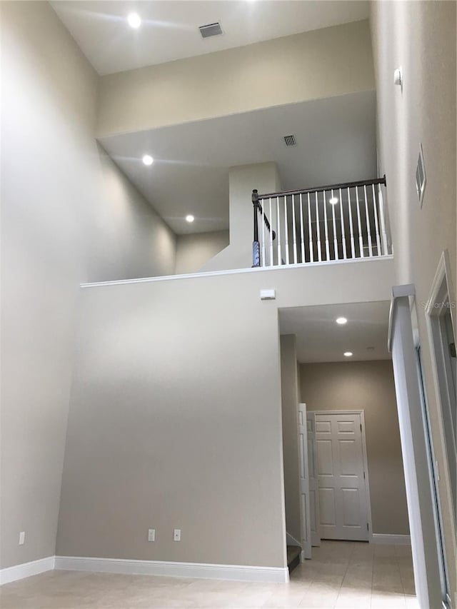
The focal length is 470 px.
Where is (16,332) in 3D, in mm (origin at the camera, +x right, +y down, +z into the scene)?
(-2253, 296, 5035)

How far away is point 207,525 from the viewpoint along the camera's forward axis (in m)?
5.04

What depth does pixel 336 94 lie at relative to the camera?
6.30 m

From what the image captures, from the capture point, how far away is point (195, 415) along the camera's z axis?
5.44 metres

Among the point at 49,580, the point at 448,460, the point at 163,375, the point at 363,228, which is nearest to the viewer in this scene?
the point at 448,460

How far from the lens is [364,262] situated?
5.45 metres

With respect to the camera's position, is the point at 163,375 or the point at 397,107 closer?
the point at 397,107

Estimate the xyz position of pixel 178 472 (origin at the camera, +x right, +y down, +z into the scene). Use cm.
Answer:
(-56, 188, 529)

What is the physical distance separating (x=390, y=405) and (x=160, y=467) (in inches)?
179

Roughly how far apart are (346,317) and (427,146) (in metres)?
3.72

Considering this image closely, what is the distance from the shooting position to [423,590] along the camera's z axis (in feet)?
9.81

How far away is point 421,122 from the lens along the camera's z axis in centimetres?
246

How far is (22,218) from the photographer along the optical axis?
17.2ft

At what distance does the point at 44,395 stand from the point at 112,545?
1834 millimetres

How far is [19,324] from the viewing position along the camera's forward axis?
509 centimetres

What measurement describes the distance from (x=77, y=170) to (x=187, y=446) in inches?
155

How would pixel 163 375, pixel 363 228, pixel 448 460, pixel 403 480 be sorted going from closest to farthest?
pixel 448 460, pixel 163 375, pixel 403 480, pixel 363 228

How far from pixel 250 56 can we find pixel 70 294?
14.0ft

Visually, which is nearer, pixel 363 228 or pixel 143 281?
pixel 143 281

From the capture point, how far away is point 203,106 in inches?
268

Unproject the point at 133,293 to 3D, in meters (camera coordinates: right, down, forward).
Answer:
(-1.23, -0.15, 6.13)

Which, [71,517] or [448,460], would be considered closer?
[448,460]

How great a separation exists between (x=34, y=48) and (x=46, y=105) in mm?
644
